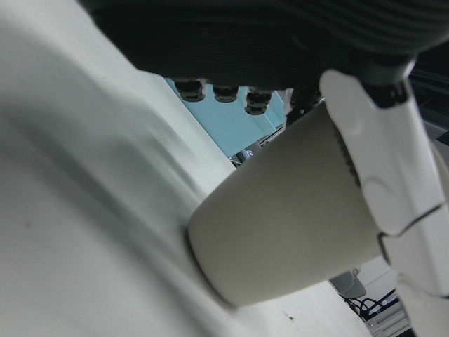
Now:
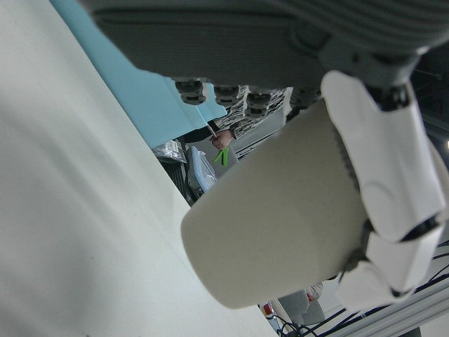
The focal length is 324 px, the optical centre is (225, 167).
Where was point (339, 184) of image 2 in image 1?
moved
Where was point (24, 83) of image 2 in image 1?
[171, 129]
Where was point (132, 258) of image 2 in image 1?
hidden
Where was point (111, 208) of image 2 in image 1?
hidden
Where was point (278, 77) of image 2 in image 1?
on the gripper
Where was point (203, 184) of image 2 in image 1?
hidden
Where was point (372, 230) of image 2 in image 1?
on the gripper
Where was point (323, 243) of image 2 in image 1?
moved
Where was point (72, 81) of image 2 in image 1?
[180, 115]
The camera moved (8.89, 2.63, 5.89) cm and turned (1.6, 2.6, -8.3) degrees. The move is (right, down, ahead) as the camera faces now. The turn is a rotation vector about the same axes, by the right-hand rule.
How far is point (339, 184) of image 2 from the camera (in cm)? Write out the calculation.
In image 1: it moved, so can't triangulate
Estimated depth ≈ 10.3 cm
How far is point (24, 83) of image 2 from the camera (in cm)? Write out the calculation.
In image 1: (171, 129)
Lens distortion: small
With the camera's turn undone = (171, 129) rotated by (-1.6, -2.6, 8.3) degrees = (161, 129)
Shift in x = 161 − 24 = 137 px
Pixels from centre = 161 − 225 = -64 px
Depth = (focal length × move right − pixels from centre × move ahead) ÷ shift = (324 × 8.89 − (-64) × 5.89) ÷ 137 = (2880.36 − (-376.96)) ÷ 137 = 3257.32 ÷ 137 = 23.8 cm
